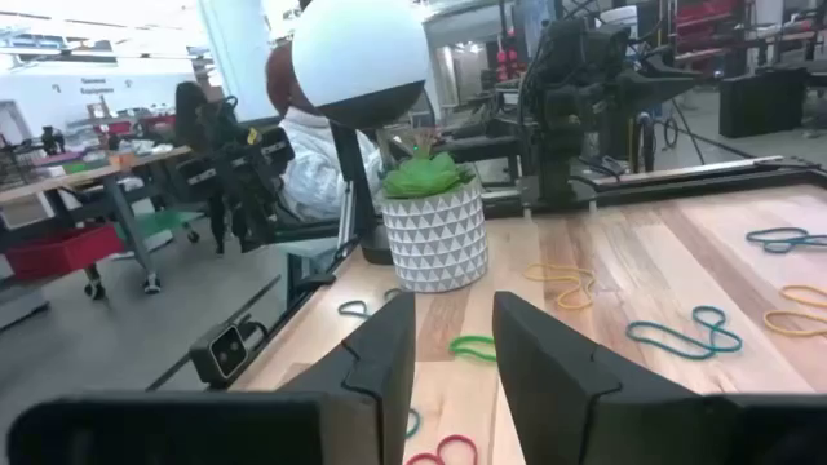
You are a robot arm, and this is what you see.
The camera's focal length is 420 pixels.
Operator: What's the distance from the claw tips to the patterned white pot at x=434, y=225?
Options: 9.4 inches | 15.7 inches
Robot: 15.7 inches
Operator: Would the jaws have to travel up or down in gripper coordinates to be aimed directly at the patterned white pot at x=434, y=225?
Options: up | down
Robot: down
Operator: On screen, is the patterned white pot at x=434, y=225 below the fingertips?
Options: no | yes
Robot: no
